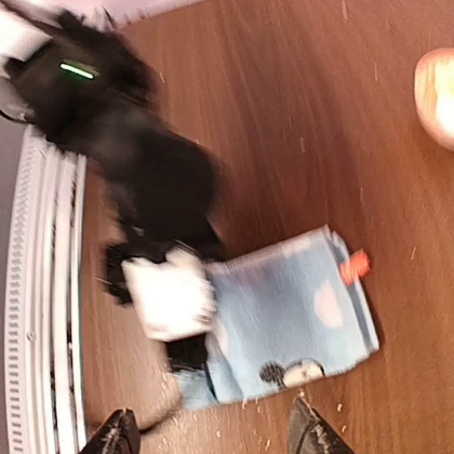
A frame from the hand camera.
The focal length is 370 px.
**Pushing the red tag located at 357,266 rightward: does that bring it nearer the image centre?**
No

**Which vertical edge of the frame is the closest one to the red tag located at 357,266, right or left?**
Right

